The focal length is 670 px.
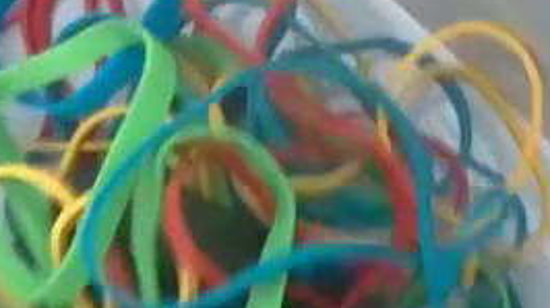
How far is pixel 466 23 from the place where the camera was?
15.4 cm

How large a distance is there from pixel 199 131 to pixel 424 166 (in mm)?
48

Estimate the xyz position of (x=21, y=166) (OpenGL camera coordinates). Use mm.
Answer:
(-52, -3, -157)

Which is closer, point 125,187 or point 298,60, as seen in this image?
point 125,187

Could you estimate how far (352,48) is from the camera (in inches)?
6.79

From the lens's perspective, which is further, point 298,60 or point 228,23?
point 228,23

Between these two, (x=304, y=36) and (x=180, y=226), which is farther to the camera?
(x=304, y=36)

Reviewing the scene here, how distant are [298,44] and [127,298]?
7.0cm

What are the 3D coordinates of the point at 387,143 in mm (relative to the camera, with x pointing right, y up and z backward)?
(25, 2, -147)

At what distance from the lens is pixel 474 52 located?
16.2 centimetres

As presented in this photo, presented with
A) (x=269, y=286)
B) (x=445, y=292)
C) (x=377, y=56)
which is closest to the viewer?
(x=269, y=286)

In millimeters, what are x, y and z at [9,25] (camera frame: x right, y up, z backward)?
(-66, 32, -194)

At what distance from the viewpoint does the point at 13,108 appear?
6.70 inches

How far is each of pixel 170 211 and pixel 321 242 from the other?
0.101 feet

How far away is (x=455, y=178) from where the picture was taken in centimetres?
16.1

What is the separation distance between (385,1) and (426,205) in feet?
0.20

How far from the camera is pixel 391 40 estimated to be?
17.2 centimetres

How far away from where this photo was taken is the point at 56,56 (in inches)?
6.08

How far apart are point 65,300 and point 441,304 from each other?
0.260 feet

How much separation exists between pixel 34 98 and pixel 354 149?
0.229 ft

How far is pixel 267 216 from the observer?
0.468ft

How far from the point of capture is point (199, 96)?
0.15 metres

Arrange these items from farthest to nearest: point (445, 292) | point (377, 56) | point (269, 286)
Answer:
1. point (377, 56)
2. point (445, 292)
3. point (269, 286)
